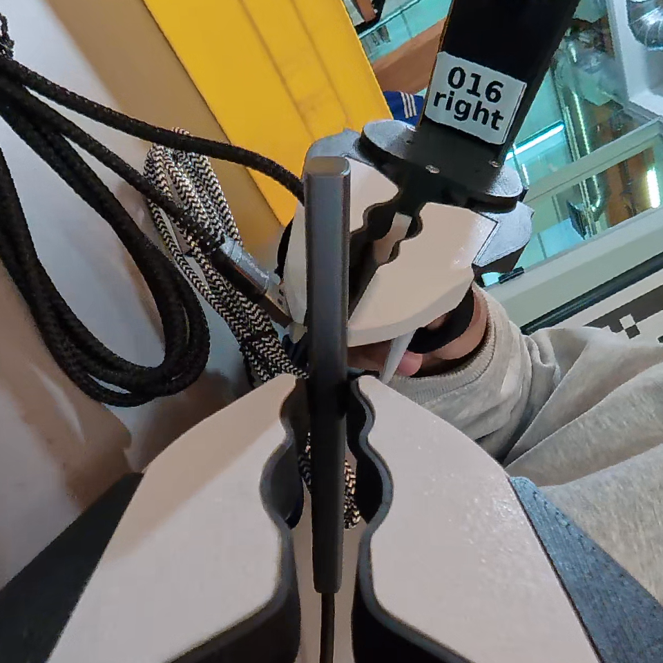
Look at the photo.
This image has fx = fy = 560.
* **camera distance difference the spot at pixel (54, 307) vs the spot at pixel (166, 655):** 8.3 cm
